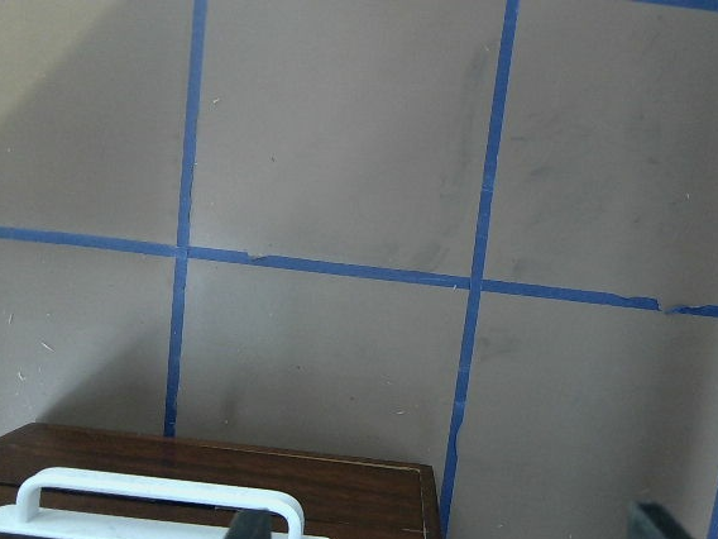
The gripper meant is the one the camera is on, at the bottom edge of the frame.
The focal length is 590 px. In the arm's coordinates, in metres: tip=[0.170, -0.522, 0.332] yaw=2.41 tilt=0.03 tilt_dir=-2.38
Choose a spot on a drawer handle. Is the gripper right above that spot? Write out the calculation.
Drawer handle: pixel (22, 518)
Spot straight below the gripper: (419, 346)
Offset right in the picture ≈ -0.233 m
Offset up in the picture ≈ -0.071 m
Picture right, in the arm's axes = (cos(yaw), sin(yaw)) = (cos(2.41), sin(2.41)) = (-0.744, 0.668)
Picture up, in the arm's axes = (-sin(yaw), cos(yaw)) = (-0.668, -0.744)
Move = offset right × picture right + offset up × picture up = -0.233 × (-0.744, 0.668) + (-0.071) × (-0.668, -0.744) = (0.221, -0.103) m
Goal = tip + move = (0.170, -0.522) + (0.221, -0.103) = (0.391, -0.625) m
Distance to move = √(0.221² + (-0.103)²) = 0.244 m
Lined up (within 0.02 m)? 0.244 ≥ 0.02, so no
